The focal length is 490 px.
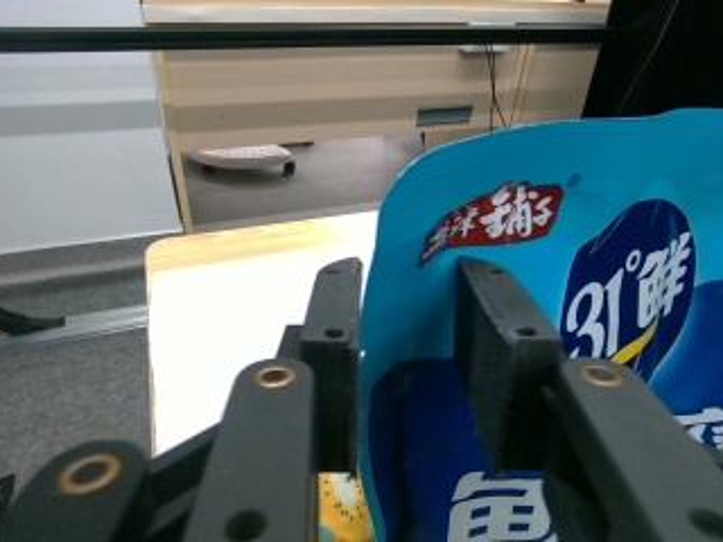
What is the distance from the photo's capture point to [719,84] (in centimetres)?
144.1

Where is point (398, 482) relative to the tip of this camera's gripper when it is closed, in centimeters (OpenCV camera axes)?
(0.0, 4.6, 1.0)

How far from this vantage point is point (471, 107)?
1.708 meters

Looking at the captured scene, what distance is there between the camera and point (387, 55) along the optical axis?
149.8 centimetres

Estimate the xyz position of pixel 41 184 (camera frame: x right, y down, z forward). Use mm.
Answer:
(-862, -234, 1310)

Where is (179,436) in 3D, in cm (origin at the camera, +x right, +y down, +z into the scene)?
(-12.2, 11.1, 32.7)

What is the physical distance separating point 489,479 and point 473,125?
175.4 cm

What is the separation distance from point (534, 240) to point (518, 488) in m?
0.077

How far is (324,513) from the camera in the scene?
0.604ft

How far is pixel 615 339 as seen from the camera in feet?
0.478

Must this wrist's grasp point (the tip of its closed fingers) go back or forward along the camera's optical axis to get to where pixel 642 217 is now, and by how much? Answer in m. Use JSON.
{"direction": "forward", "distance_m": 0.025}

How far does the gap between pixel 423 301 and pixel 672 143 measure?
0.296 ft

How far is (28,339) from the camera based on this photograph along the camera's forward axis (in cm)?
121.3

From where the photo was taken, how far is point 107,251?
147.5 cm

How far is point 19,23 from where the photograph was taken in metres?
1.112

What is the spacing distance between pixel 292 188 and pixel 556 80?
106.8 centimetres

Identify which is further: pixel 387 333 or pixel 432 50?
pixel 432 50

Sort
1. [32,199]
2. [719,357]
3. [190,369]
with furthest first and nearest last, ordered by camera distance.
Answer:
[32,199]
[190,369]
[719,357]

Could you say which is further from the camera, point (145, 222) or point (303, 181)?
point (303, 181)

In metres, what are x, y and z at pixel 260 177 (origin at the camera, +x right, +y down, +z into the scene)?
(-0.420, -0.391, 2.048)

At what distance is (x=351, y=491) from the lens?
197 millimetres

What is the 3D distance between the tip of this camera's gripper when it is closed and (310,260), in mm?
405

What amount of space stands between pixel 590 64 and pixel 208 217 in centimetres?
148.0

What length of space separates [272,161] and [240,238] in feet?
4.984

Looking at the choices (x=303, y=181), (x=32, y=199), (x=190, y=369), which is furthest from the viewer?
(x=303, y=181)

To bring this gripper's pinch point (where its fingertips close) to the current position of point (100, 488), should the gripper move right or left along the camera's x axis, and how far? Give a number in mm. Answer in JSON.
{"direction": "left", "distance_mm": 37}
